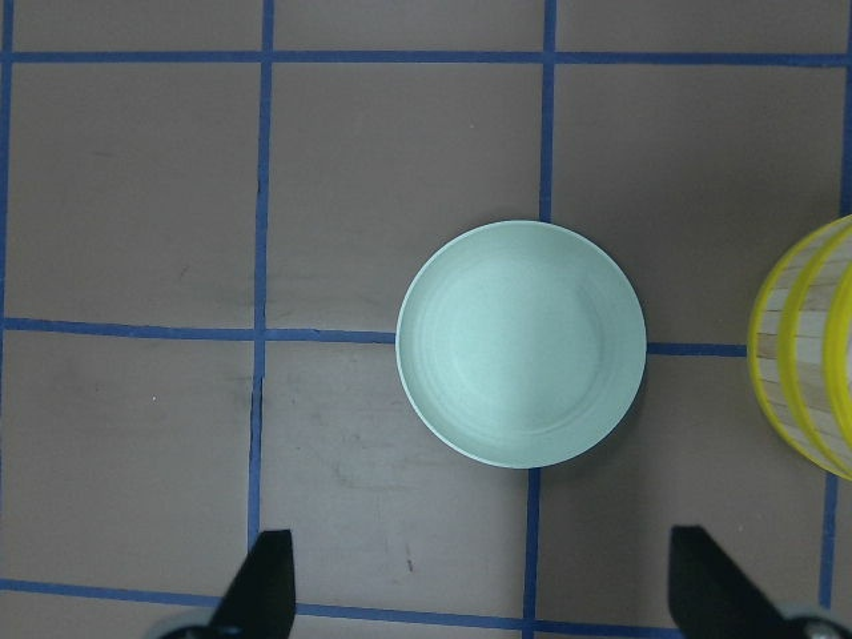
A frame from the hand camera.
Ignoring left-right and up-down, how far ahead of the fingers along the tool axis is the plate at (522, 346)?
0.360 meters.
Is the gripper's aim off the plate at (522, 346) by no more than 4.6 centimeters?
No.
